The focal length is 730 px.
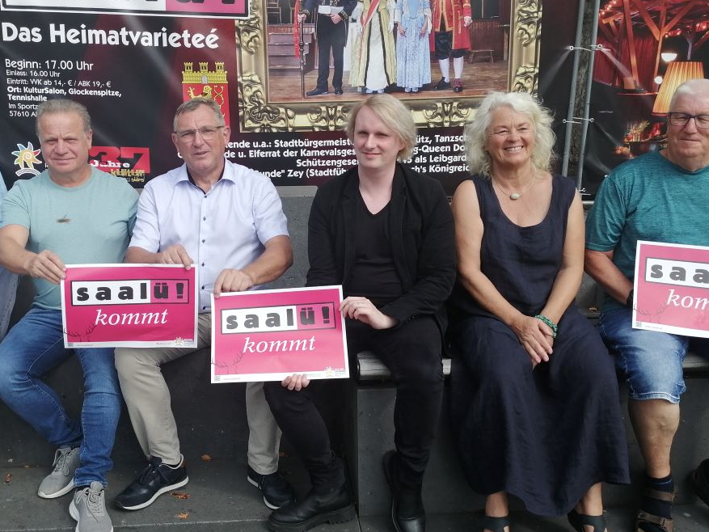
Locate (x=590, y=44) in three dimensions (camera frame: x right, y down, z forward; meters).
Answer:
(1.35, -1.26, 4.25)

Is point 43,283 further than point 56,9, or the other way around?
point 56,9

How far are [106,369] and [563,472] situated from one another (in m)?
1.85

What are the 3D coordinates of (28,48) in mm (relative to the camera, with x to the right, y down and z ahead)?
(-1812, -1208, 3969)

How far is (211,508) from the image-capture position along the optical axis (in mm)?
3033

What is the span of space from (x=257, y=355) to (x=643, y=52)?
300 cm

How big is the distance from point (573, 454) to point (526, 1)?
268 centimetres

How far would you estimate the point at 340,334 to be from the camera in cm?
280

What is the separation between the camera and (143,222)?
314 cm

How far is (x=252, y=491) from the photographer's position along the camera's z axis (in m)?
3.16

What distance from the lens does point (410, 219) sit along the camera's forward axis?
9.62 ft

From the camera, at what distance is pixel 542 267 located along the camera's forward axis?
298 centimetres

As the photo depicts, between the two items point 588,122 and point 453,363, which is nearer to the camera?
point 453,363

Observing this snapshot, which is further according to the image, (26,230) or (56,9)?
(56,9)

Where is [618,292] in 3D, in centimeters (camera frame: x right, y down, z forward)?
(108, 11, 307)

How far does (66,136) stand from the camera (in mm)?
3072

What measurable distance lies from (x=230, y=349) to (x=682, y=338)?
1.80 m

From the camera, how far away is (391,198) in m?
2.96

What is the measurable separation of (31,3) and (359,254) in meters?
2.46

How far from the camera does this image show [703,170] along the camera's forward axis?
3.10 m

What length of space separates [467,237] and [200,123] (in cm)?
120
